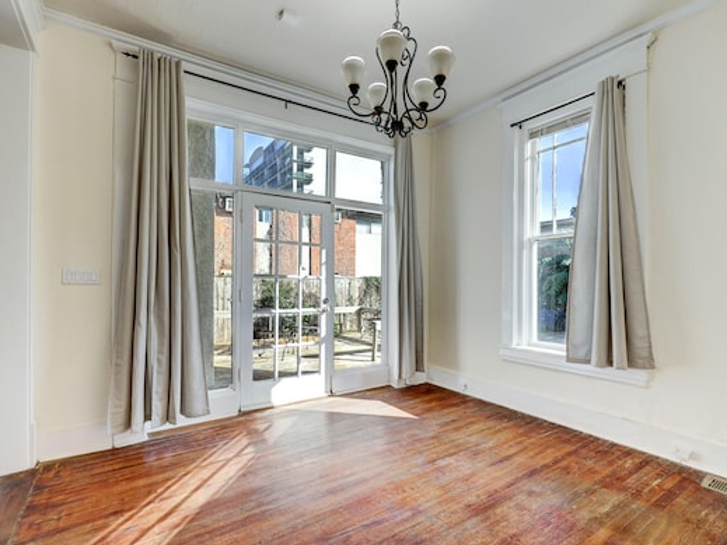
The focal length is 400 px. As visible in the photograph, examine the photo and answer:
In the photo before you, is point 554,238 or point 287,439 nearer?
point 287,439

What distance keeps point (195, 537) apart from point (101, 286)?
1859 millimetres

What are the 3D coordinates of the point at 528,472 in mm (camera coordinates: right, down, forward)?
(1045, 1266, 2555)

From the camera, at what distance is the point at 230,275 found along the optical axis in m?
3.53

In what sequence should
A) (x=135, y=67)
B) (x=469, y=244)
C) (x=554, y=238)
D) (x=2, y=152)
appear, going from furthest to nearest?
(x=469, y=244) → (x=554, y=238) → (x=135, y=67) → (x=2, y=152)

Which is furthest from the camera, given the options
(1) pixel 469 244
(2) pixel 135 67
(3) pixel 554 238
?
(1) pixel 469 244

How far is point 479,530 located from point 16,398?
2.80 metres

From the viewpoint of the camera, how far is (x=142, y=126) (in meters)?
2.89

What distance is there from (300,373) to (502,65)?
3.32 meters

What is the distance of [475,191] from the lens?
423cm

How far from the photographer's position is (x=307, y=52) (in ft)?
10.6

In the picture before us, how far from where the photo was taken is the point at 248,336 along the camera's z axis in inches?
141

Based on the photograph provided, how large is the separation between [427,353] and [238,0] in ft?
12.5

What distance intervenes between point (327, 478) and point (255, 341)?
1.53 meters

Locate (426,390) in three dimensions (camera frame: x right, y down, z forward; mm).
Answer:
(684, 1276, 4376)

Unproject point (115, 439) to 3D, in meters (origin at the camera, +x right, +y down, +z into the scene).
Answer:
(-1.78, 1.20, 2.88)

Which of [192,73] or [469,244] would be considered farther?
[469,244]

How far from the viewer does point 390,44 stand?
2055 millimetres

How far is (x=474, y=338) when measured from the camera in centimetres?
421

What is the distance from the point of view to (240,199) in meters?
3.55

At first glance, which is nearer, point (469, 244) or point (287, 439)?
point (287, 439)

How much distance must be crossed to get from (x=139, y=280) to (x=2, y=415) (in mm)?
1093

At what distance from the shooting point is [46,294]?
8.92 feet
